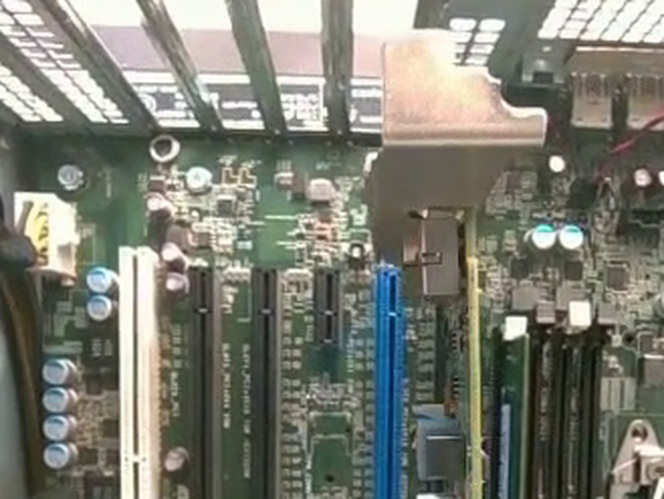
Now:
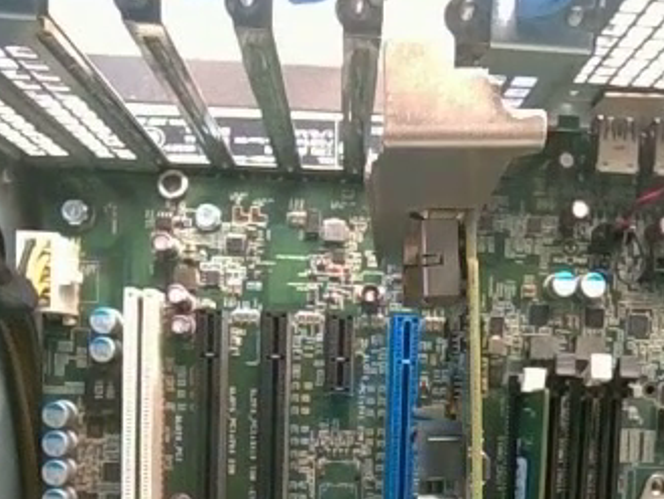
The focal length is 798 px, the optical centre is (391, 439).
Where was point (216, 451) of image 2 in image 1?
[212, 405]
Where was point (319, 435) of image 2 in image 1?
[310, 388]
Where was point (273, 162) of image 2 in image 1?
[260, 125]
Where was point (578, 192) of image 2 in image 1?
[554, 148]
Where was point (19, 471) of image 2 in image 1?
[21, 426]
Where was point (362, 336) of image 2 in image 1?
[349, 292]
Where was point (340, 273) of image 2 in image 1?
[327, 232]
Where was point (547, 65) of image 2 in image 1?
[513, 6]
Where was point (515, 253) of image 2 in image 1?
[496, 209]
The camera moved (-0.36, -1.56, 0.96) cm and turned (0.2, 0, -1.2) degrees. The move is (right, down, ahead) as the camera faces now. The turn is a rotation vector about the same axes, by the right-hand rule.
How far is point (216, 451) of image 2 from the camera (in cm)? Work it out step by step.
In image 1: (212, 405)
Lens distortion: small
Without the rotation = (212, 405) rotated by (-0.2, 0, 1.2) degrees = (213, 404)
Parallax in y = 404 - 451 = -47 px
Pixels from centre = 404 - 439 = -35 px
Depth = (focal length * move down - pixels from centre * move ahead) / parallax = (798 * (-1.56) - (-35) * 0.96) / (-47) = (-1244.88 - (-33.6)) / (-47) = -1211.28 / (-47) = 25.8 cm
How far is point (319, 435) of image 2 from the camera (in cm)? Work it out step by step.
In image 1: (310, 388)
Lens distortion: small
Without the rotation = (310, 388) rotated by (-0.2, 0, 1.2) degrees = (311, 389)
Parallax in y = 389 - 435 = -46 px
Pixels from centre = 389 - 439 = -50 px
Depth = (focal length * move down - pixels from centre * move ahead) / parallax = (798 * (-1.56) - (-50) * 0.96) / (-46) = (-1244.88 - (-48)) / (-46) = -1196.88 / (-46) = 26.0 cm
